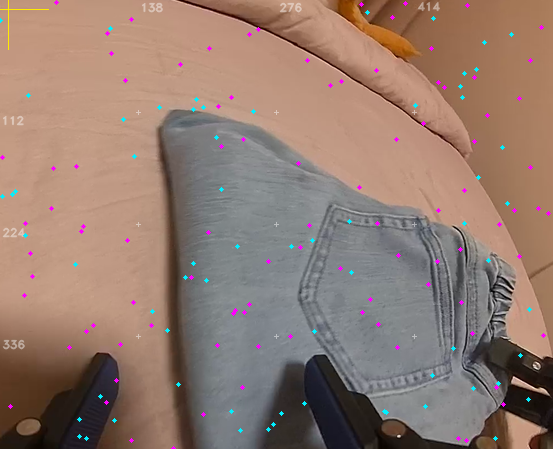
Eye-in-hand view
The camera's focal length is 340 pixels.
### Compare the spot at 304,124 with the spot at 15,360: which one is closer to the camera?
the spot at 15,360

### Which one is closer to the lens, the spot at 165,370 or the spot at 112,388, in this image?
the spot at 112,388

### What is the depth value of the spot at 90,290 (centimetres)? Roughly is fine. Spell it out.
eleven centimetres

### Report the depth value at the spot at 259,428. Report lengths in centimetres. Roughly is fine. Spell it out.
ten centimetres

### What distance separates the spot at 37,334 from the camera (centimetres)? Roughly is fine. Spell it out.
nine centimetres

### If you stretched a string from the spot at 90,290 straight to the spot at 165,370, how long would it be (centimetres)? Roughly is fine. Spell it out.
four centimetres

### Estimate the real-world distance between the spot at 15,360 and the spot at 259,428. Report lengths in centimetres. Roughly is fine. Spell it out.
eight centimetres

